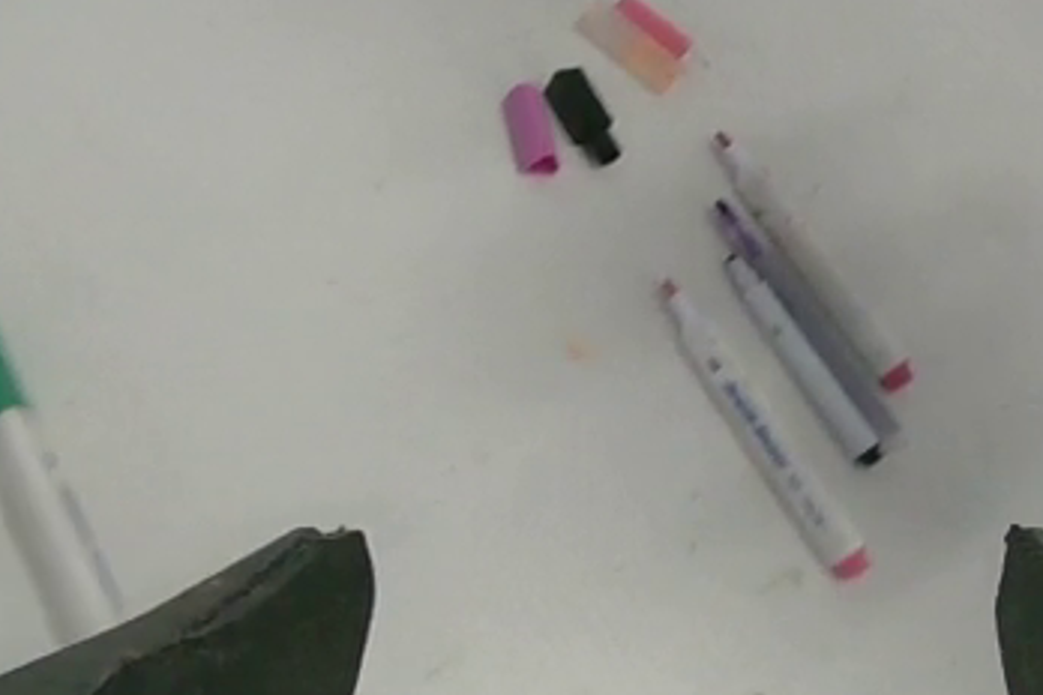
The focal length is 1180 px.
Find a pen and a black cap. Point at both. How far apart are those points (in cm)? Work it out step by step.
Pen: at (816, 516), depth ≈ 36.1 cm
Black cap: at (576, 106), depth ≈ 38.9 cm
Difference in the image plane ≈ 15.3 cm
Depth difference = 38.9 - 36.1 = 2.8 cm
Distance = √(difference in the image plane² + depth difference²) = √(15.3² + 2.8²) = 15.6 cm
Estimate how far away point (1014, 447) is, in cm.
42.6
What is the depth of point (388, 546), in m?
0.303
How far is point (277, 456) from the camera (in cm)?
30.1
